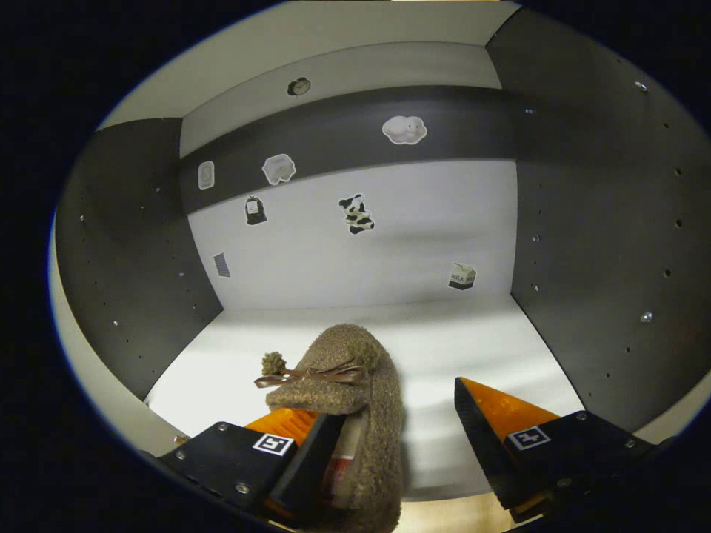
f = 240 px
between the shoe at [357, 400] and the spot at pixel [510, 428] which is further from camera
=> The shoe at [357, 400] is deeper.
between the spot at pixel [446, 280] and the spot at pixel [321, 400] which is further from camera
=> The spot at pixel [446, 280] is deeper.
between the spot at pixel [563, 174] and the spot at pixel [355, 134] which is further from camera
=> The spot at pixel [355, 134] is deeper.
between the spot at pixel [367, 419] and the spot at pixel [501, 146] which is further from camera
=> The spot at pixel [501, 146] is deeper.
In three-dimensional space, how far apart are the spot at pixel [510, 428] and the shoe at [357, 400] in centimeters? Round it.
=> roughly 8 cm
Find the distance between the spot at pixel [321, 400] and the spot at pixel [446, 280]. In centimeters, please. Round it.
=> Roughly 25 cm.
